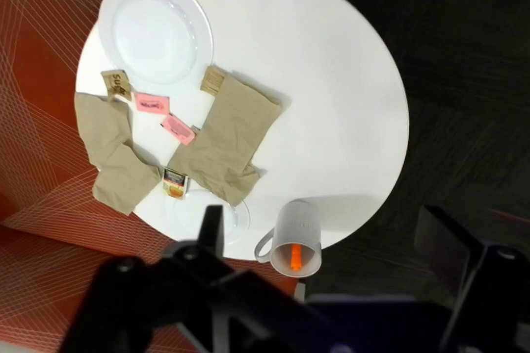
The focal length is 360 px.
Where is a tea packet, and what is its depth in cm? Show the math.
Location: (174, 184)
Opposite edges: (162, 180), (187, 188)
Size in the image = sqrt((187 - 162)**2 + (188 - 180)**2) = 26 px
Actual size ~ 5.1 cm
Depth = focal length * actual size / size in the image = 360 * 5.1 / 26 = 70.6 cm
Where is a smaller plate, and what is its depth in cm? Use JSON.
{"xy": [243, 221], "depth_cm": 75.6}
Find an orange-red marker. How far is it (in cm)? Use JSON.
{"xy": [296, 257], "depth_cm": 66.3}
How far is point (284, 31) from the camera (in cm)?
53.9
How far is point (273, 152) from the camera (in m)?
0.66
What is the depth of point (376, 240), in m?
1.72
